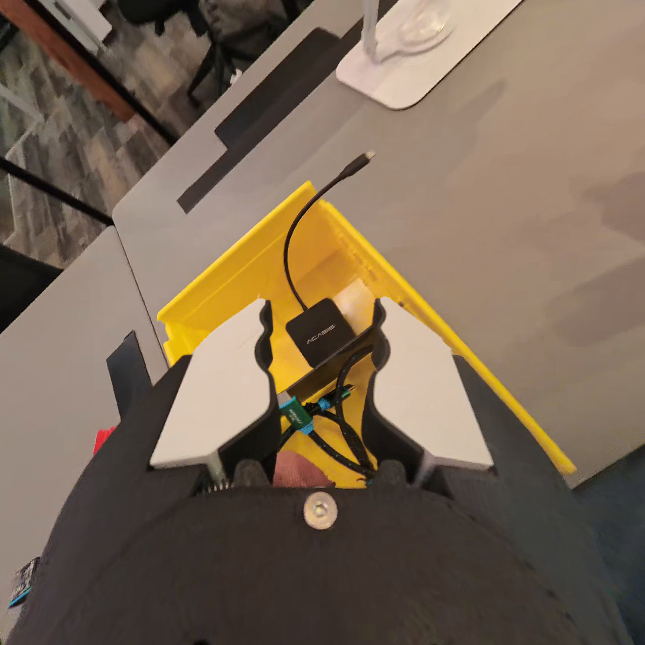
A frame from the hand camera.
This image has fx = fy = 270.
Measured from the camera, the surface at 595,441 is 21 cm away.
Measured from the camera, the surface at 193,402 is 7 cm away.
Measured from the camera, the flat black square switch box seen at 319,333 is 29 cm away.
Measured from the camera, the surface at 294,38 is 49 cm away.
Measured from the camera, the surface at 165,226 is 49 cm away.
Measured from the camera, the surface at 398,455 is 7 cm away.
